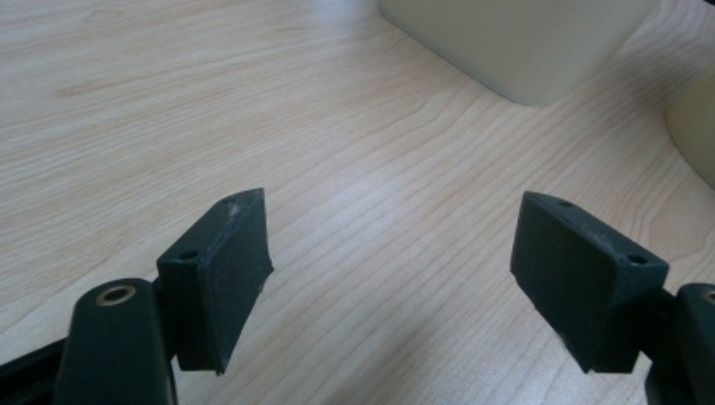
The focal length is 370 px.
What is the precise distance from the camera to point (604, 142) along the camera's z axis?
0.204m

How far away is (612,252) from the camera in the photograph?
69 millimetres

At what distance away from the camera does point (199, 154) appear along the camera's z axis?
0.515ft

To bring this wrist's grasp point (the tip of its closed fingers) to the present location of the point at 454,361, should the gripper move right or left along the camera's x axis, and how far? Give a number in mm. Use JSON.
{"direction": "right", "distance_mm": 23}

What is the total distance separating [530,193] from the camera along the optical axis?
3.74 inches

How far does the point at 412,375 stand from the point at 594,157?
0.156 meters

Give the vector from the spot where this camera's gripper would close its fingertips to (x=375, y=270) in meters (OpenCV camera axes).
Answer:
(-0.003, 0.018, 0.024)

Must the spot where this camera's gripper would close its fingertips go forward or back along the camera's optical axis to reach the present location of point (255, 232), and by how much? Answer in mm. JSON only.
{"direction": "back", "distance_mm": 27}

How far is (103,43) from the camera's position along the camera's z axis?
0.191m

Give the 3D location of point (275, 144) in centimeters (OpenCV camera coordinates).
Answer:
(-3.7, -2.7, 16.7)

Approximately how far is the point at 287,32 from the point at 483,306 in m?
0.188

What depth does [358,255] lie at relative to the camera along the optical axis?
0.140m

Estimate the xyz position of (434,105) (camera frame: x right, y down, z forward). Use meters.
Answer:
(0.042, -0.053, 0.201)

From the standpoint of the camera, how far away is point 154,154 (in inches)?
6.05

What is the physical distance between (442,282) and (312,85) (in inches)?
4.83

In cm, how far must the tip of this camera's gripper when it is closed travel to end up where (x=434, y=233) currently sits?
4.4

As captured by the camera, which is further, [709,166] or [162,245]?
[709,166]

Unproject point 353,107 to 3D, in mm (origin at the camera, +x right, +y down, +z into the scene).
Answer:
(-2, -50, 190)

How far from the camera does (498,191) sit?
170mm

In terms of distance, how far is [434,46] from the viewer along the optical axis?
0.753ft

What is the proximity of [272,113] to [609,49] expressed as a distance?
209mm

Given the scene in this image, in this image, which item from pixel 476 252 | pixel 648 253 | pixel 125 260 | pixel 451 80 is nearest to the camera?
pixel 648 253

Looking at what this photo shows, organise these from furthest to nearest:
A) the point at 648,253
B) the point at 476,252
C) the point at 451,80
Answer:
the point at 451,80 > the point at 476,252 > the point at 648,253

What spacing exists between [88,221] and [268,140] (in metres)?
0.076

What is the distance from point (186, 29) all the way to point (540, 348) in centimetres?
23.6

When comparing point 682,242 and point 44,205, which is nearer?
point 44,205

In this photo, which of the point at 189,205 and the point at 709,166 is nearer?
the point at 189,205
